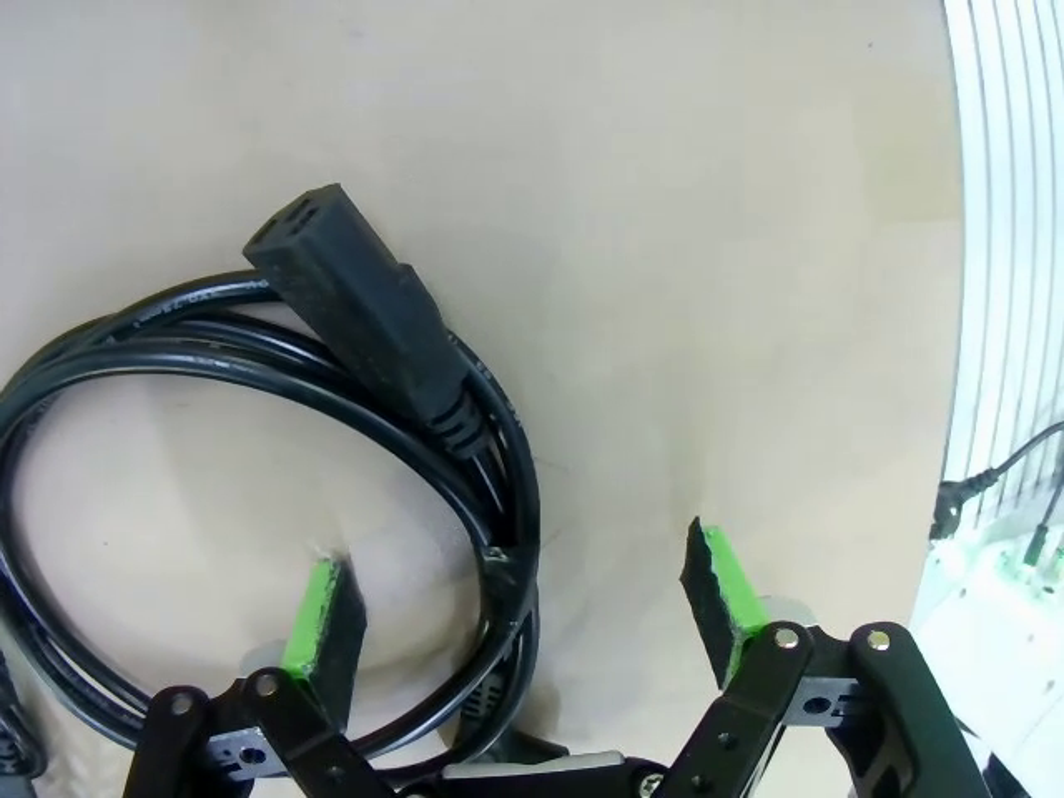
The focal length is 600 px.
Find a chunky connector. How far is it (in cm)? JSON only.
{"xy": [358, 306], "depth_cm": 9.4}
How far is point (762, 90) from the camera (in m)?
0.120
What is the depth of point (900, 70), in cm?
12.2
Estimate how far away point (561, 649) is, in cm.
16.6
